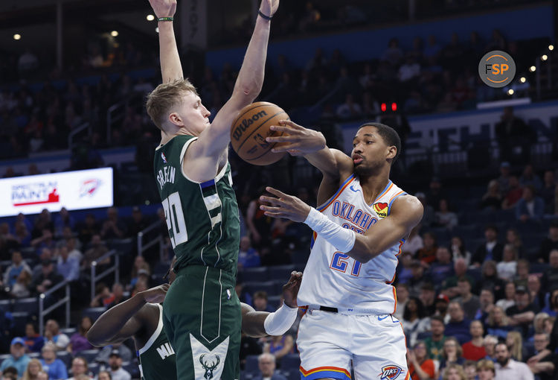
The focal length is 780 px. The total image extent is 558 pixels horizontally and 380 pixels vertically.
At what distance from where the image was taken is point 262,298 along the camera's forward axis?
42.0 feet

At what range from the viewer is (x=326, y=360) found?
5172 millimetres

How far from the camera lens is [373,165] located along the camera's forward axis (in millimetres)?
5617

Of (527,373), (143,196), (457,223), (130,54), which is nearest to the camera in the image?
(527,373)

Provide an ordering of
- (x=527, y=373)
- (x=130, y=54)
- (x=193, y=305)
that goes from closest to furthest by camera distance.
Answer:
1. (x=193, y=305)
2. (x=527, y=373)
3. (x=130, y=54)

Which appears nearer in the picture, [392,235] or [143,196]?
[392,235]

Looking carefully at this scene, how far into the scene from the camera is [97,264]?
17.4m

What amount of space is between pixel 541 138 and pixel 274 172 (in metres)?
6.06

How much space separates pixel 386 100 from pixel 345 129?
1365 millimetres

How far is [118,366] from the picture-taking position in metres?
12.3

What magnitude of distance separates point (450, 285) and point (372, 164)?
7.52 meters

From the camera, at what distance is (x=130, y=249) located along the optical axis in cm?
1775

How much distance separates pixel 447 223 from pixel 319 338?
10.4 meters

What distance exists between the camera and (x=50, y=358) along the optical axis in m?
13.6

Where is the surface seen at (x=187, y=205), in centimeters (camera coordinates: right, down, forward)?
(-54, 9, 462)

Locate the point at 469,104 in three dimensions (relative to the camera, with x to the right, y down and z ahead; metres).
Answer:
(4.42, -1.98, 18.12)

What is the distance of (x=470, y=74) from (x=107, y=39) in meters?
14.7

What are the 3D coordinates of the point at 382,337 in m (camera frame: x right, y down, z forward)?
(0.70, 1.00, 5.28)

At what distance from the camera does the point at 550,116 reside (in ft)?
57.5

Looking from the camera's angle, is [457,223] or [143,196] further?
[143,196]

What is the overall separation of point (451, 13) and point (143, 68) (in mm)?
9741

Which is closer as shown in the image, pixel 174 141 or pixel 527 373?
pixel 174 141

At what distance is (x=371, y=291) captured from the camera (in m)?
5.38
